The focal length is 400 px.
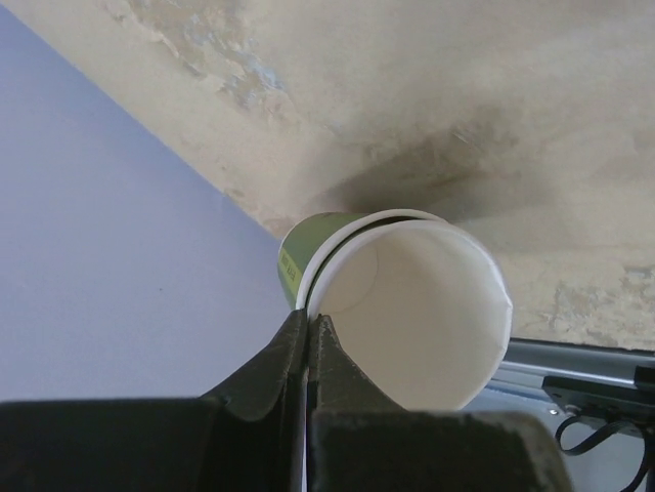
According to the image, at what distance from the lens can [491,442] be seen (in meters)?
0.031

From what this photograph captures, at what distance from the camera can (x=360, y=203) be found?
0.258 m

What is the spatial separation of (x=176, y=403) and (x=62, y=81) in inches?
13.81

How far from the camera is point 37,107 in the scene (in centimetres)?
29.0

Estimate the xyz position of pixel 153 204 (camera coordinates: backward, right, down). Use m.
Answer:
(-0.335, -0.153, -0.038)

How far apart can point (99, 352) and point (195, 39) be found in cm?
24.3

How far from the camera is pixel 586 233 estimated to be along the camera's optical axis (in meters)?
0.185

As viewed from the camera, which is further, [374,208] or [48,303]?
[48,303]

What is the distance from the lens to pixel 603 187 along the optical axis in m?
0.160

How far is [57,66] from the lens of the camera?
11.44 inches

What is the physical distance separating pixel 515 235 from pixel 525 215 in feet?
0.059

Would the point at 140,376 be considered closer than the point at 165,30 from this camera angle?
No

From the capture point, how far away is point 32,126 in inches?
11.38

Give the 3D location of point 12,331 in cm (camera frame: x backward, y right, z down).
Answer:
(-27.9, -22.7, 5.8)

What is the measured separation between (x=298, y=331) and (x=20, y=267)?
0.275 m

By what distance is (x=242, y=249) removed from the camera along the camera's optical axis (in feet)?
1.234

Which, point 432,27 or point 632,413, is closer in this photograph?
point 432,27

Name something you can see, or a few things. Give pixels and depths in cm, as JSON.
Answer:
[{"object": "paper cup", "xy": [430, 308], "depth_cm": 18.4}]
